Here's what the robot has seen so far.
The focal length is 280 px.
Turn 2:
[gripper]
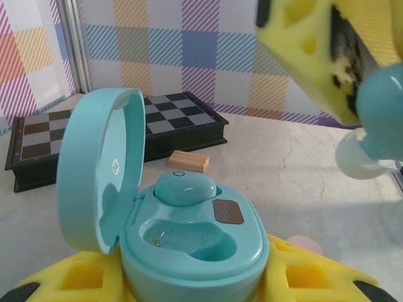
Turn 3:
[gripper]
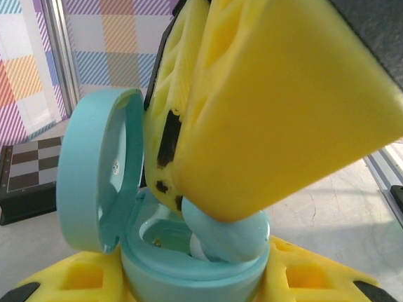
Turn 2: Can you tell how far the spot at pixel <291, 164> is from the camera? It's about 47 centimetres away.
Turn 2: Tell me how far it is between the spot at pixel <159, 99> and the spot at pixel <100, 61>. I get 28 centimetres.
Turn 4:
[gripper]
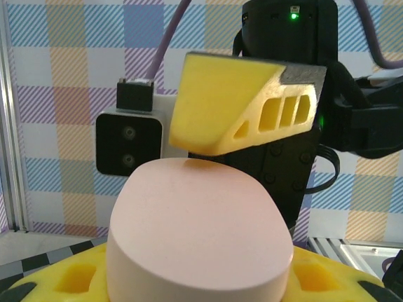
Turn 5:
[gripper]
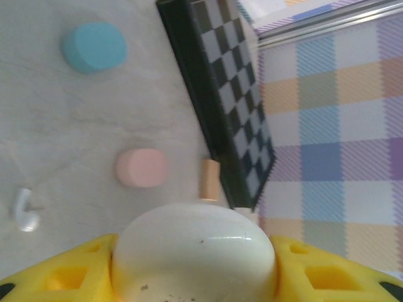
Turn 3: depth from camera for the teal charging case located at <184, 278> Around 6 centimetres.
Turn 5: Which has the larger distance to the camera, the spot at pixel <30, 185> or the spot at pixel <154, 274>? The spot at pixel <30, 185>.
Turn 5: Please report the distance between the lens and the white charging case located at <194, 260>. About 6 centimetres from the camera.
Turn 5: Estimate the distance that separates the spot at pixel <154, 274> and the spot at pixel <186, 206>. It comes to 2 centimetres.
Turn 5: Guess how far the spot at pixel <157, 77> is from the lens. Around 35 centimetres.
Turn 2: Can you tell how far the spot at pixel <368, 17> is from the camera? Approximately 7 centimetres.
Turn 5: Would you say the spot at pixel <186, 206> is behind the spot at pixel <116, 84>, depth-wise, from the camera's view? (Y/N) N
